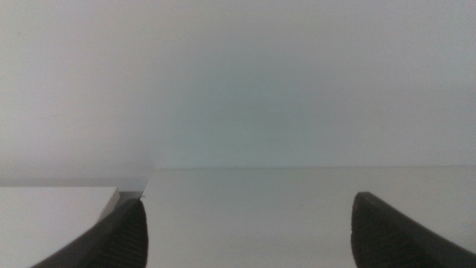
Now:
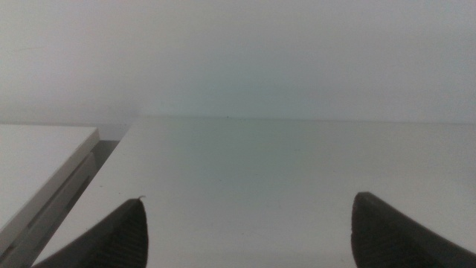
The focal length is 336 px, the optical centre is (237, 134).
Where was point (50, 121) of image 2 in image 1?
[75, 177]
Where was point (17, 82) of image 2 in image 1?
[44, 146]
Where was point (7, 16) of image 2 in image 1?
[31, 91]
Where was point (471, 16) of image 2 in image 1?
[462, 70]
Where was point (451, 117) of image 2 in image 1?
[447, 158]
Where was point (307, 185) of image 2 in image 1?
[311, 246]
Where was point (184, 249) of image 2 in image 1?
out of view
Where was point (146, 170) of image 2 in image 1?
[166, 234]
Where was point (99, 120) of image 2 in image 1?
[119, 175]
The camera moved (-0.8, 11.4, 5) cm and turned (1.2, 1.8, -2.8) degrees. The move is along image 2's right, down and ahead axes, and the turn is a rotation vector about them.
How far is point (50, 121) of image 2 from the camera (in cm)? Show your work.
Same point in image 1: (75, 177)
Lens distortion: small
Corrected for the turn = (75, 177) rotated by (-1.2, -1.8, 2.8) degrees = (59, 177)
Disparity in y = 177 - 121 = 56 px
Pixels from centre = 177 - 134 = 43 px
Depth = (focal length · move down - pixels from centre · move ahead) / disparity = (336 · 11.4 - 43 · 5) / 56 = (3830.4 - 215) / 56 = 3615.4 / 56 = 64.6 cm
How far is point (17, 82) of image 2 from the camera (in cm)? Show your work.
Same point in image 1: (44, 146)
Lens distortion: small
Corrected for the turn = (44, 146) rotated by (-1.2, -1.8, 2.8) degrees = (29, 143)
Disparity in y = 143 - 82 = 61 px
Pixels from centre = 143 - 134 = 9 px
Depth = (focal length · move down - pixels from centre · move ahead) / disparity = (336 · 11.4 - 9 · 5) / 61 = (3830.4 - 45) / 61 = 3785.4 / 61 = 62.1 cm
